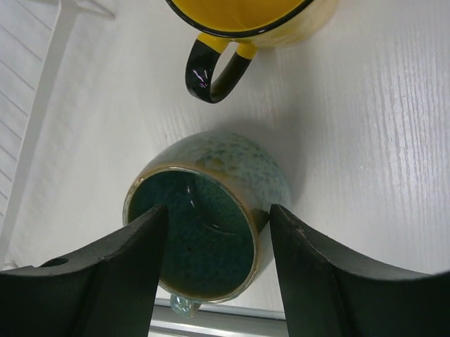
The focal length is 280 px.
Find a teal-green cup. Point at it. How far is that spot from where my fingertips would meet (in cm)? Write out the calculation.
Where the fingertips would meet: at (218, 208), depth ≈ 14.9 cm
Teal-green cup: at (218, 182), depth ≈ 14.1 cm
Forward = object depth - fingertip depth = 14.1 - 14.9 = -0.8 cm
Right of the fingertips ≈ 0.0 cm
Down from the fingertips ≈ -1.4 cm
Distance = √(forward² + right² + down²) = √((-0.8)² + 0.0² + (-1.4)²) = 1.6 cm
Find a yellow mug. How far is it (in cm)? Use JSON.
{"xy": [285, 24], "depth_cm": 11.2}
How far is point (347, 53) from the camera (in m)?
0.177
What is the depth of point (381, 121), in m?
0.182
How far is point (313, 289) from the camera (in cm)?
7.8
